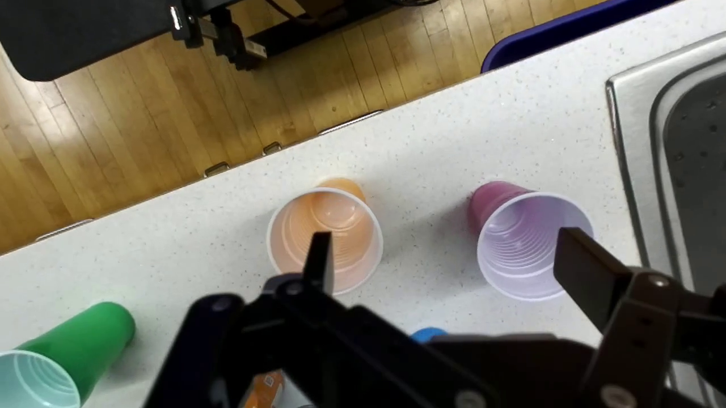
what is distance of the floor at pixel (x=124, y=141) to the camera It's 1410 millimeters away.
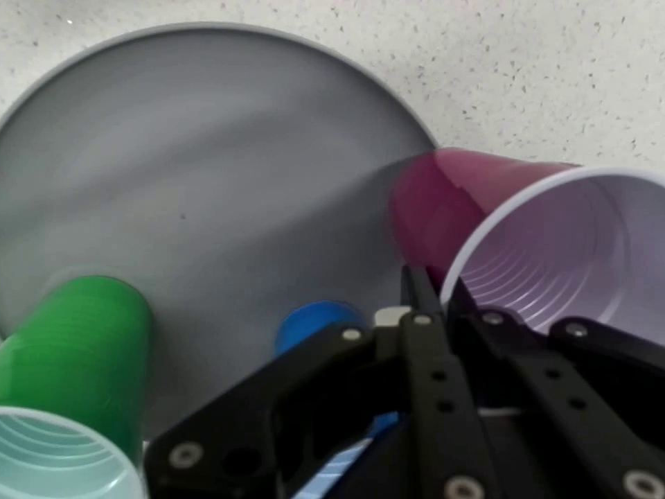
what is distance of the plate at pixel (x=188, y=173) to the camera It's 260 millimeters away.
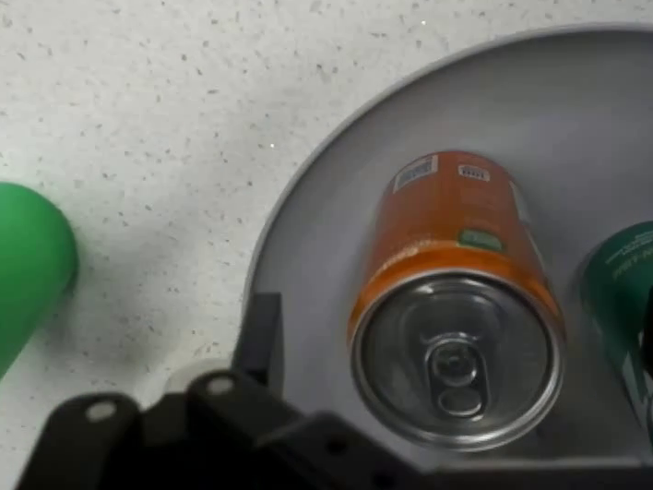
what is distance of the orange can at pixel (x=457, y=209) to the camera It's 191 millimeters away.
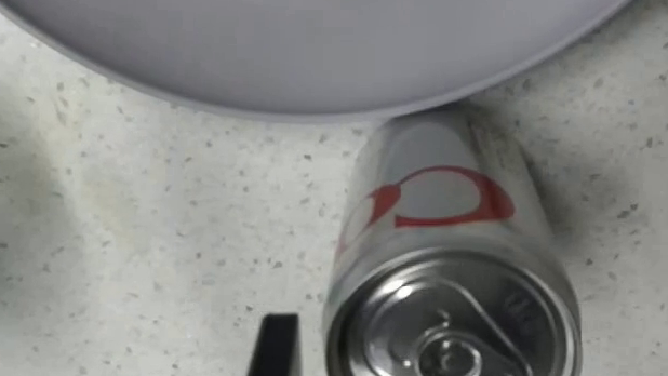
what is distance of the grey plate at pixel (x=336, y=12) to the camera It's 229 millimeters away.
